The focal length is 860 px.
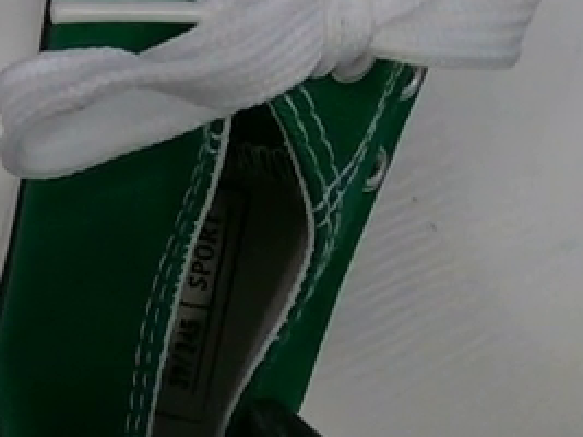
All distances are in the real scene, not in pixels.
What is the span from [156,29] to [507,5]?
46 mm

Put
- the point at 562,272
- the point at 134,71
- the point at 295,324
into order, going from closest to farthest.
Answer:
the point at 134,71 < the point at 295,324 < the point at 562,272

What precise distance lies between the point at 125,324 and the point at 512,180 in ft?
0.351

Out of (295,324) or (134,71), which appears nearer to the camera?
(134,71)

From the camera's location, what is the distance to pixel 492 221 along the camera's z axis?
0.209m

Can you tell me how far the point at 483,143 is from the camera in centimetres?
20.7

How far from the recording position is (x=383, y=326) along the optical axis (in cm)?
20.5

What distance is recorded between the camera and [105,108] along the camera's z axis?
0.100m

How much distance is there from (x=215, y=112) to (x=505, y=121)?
12.0cm

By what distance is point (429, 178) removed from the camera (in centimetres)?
20.5

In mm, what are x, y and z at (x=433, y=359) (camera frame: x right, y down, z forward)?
(33, 34, 208)

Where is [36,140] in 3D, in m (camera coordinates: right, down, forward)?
(-0.030, -0.009, 0.100)

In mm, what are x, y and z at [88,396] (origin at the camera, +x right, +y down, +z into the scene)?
(-34, 30, 140)

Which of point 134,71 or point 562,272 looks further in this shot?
point 562,272

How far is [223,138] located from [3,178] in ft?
0.246

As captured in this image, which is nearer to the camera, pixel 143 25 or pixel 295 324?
pixel 143 25

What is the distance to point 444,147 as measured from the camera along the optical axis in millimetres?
205

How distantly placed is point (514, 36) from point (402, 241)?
8.9 centimetres

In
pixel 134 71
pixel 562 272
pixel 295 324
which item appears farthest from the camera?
pixel 562 272

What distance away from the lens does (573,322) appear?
0.216 metres

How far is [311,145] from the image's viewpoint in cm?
12.2

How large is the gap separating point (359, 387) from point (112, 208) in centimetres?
8.7

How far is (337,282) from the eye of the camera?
0.464 feet
